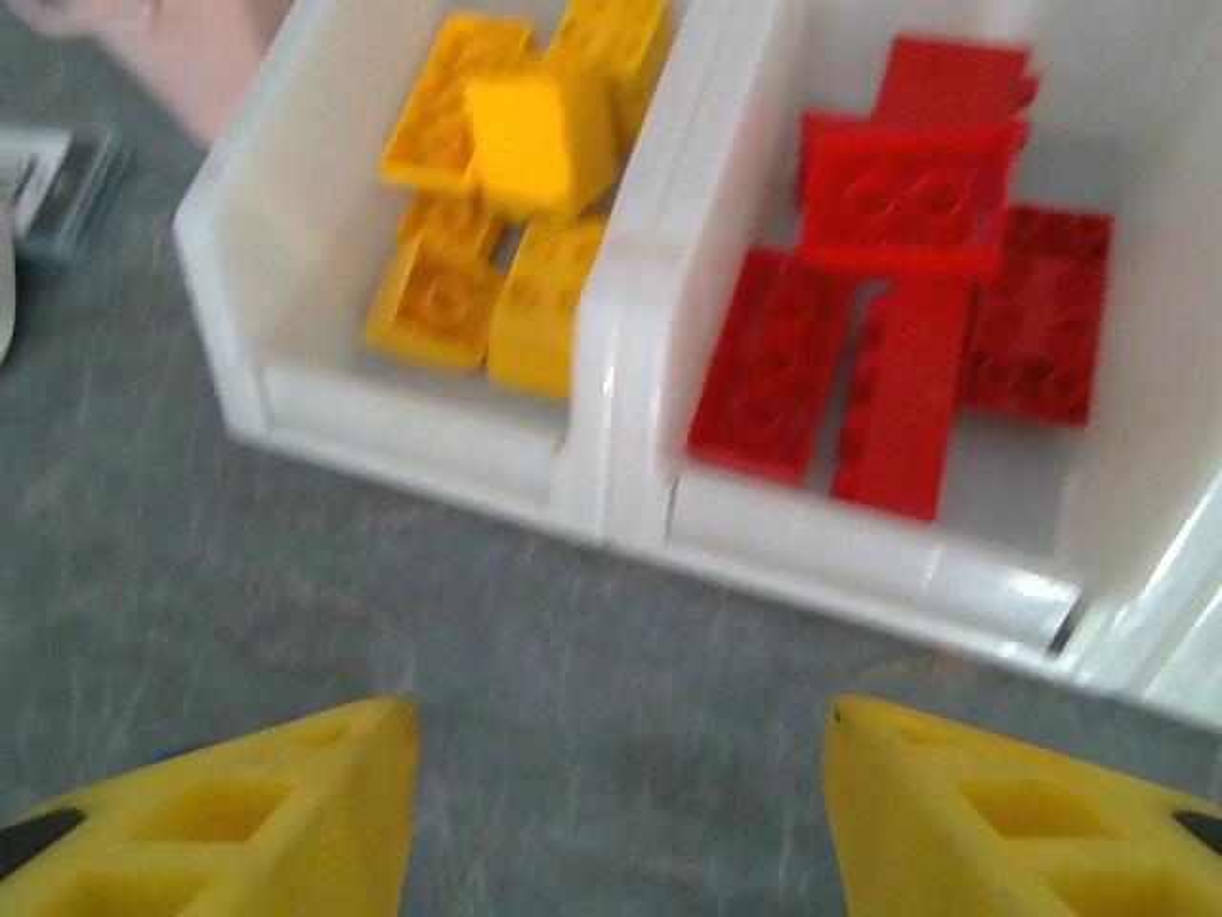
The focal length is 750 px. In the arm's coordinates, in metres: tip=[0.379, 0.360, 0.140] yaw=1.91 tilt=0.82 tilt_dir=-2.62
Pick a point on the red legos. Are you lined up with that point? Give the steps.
Red legos: at (907, 316)
Spot straight below the gripper: (706, 729)
Error right in the image ≈ 0.059 m
Error up in the image ≈ 0.099 m
Image right, in the arm's axes = (cos(yaw), sin(yaw)) = (cos(1.91), sin(1.91)) = (-0.333, 0.943)
Image up, in the arm's axes = (-sin(yaw), cos(yaw)) = (-0.943, -0.333)
Move = error right × image right + error up × image up = 0.059 × (-0.333, 0.943) + 0.099 × (-0.943, -0.333) = (-0.113, 0.023) m
New position = tip + move = (0.379, 0.360) + (-0.113, 0.023) = (0.266, 0.383) m
Distance to move = √((-0.113)² + 0.023²) = 0.115 m
Lined up (within 0.02 m)? 0.115 ≥ 0.02, so no
